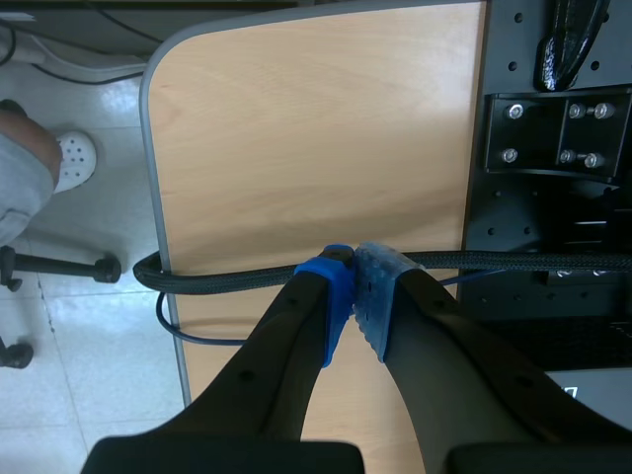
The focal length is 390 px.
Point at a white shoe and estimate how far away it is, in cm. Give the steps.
Position in the image: (73, 157)
Edge pixels: (74, 187), (78, 131)
Span in pixels = √((78 - 74)² + (187 - 131)²) = 56 px
Physical span ≈ 12.9 cm
Depth = focal length · physical span / span in pixels = 390 · 12.9 / 56 = 89.8 cm
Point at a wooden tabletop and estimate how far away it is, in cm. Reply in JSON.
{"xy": [316, 128], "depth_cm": 28.0}
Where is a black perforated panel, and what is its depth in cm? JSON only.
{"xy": [553, 197], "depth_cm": 29.8}
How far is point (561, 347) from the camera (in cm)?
29.2
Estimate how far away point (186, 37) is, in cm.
25.9
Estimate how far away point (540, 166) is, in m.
0.28
